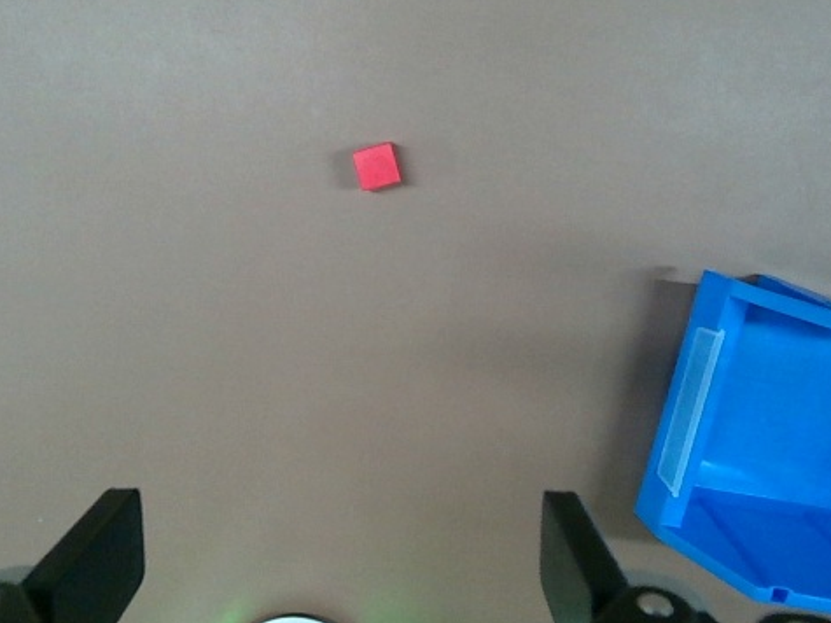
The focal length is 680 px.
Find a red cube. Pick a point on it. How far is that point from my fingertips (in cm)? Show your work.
Where the fingertips would meet: at (344, 535), depth ~ 16.4 cm
Red cube: at (375, 165), depth ~ 58.5 cm
Ahead = object depth - fingertip depth = 58.5 - 16.4 = 42.1 cm
Right of the fingertips ~ 0.0 cm
Down from the fingertips ~ -16.0 cm
Distance = sqrt(ahead**2 + right**2 + down**2) = sqrt(42.1**2 + 0.0**2 + (-16.0)**2) = 45.0 cm
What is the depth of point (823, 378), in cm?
63.6
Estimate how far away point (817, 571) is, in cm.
56.7
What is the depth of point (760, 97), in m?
0.581
